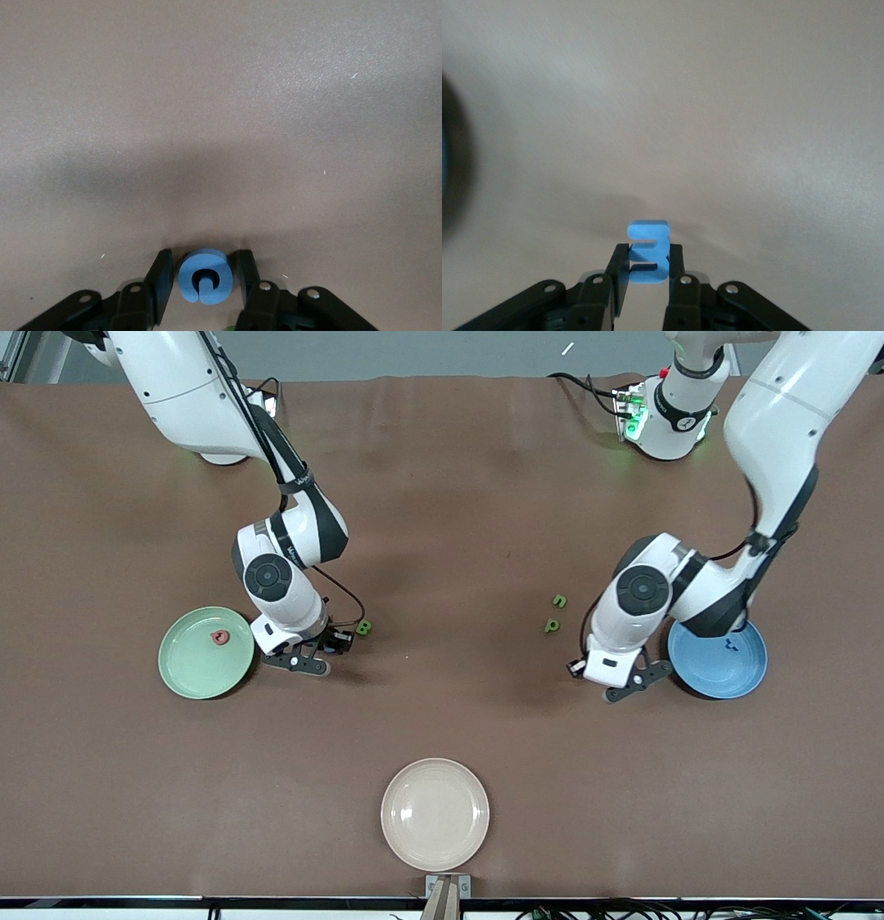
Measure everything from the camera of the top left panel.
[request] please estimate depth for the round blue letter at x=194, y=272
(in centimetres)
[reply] Around 14.6 cm.
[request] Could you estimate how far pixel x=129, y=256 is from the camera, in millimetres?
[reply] Around 157 mm.
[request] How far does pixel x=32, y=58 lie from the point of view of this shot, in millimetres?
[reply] Around 144 mm.
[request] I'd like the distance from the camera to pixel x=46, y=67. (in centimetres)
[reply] Around 14.4 cm.
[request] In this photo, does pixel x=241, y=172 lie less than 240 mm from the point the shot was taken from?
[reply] Yep.
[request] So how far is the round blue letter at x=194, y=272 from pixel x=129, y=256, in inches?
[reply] Around 1.6 in.
